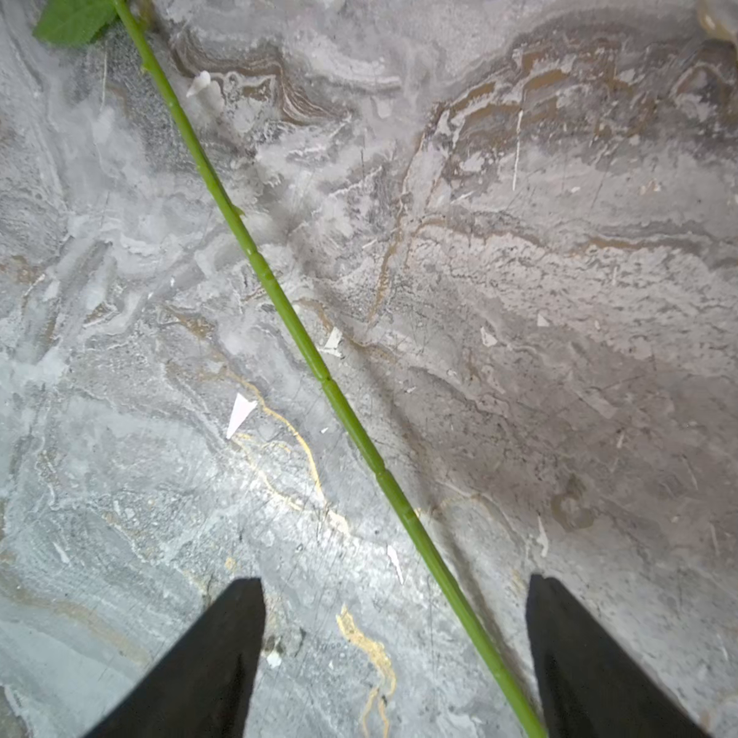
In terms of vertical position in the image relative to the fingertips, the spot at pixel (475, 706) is further down.
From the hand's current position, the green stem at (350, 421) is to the left.
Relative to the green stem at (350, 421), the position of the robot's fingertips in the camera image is lower.
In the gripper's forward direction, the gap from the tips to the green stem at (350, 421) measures 7 cm.
